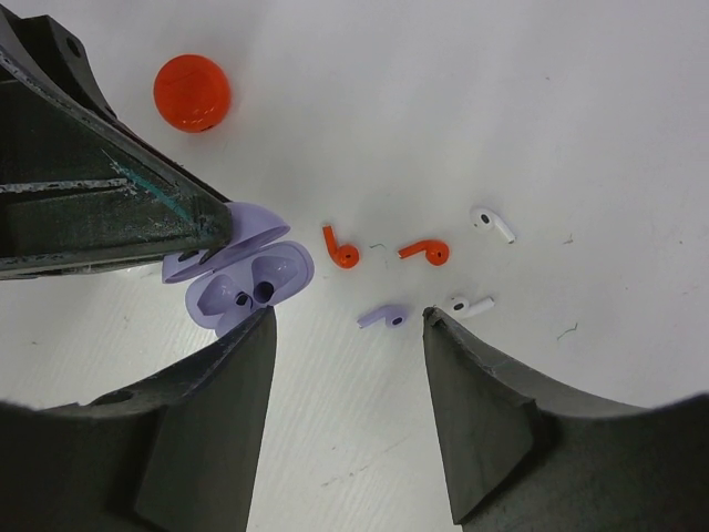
Is it the point at <542, 207> or the point at <122, 449> that's closer to the camera? Tell me briefly.
Answer: The nearer one is the point at <122, 449>.
What's the camera's distance to the point at <435, 52>? No need to be exact. Tell me briefly.
Answer: Roughly 284 mm from the viewpoint.
Could you check if the point at <189, 343> is closer to the camera than 400 mm?
Answer: Yes
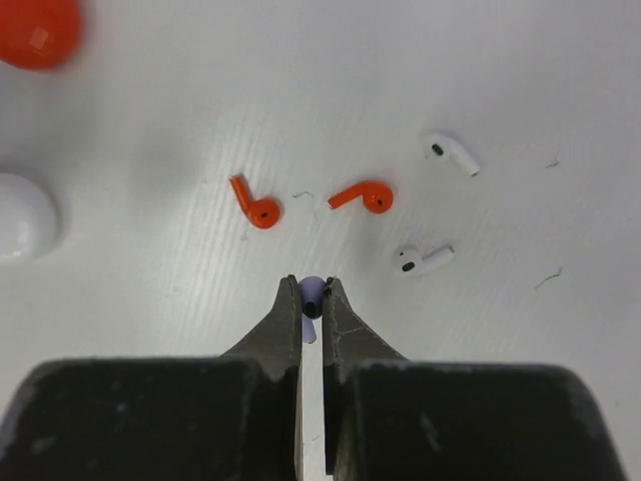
What's the camera's distance to the point at <540, 111>? No need to be exact. Tell me briefly.
Answer: Roughly 185 mm from the viewpoint.
Could you check if the point at <154, 118> is closer to the camera than 500 mm?
Answer: Yes
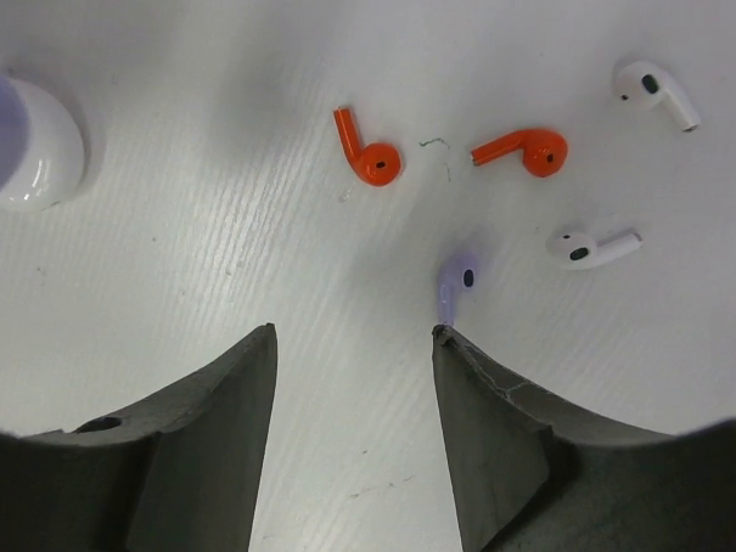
What's the camera's distance to the point at <65, 55>? No need to be exact. Tell me briefly.
Answer: Roughly 179 mm from the viewpoint.
Could you check if the point at <585, 418> is closer to the camera than 37 mm?
Answer: No
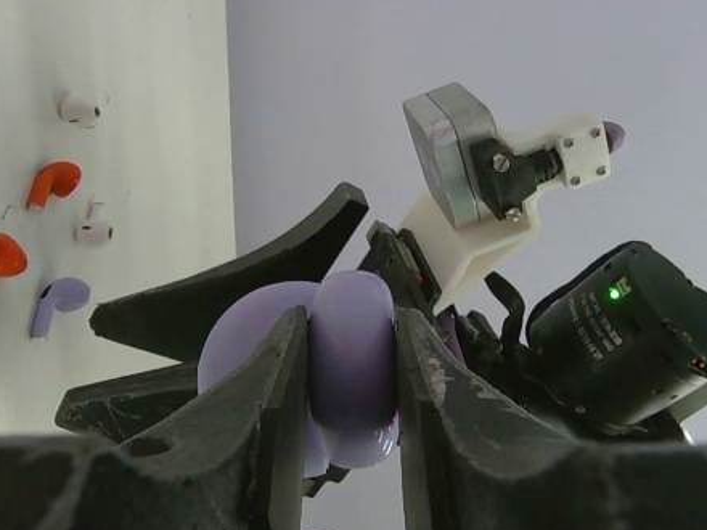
What's the camera's distance to the point at <32, 29>? No need to be exact. Tell me briefly.
Answer: Roughly 254 mm from the viewpoint.
Could you check if the point at <702, 354> is closer to the camera than 400 mm?
Answer: Yes
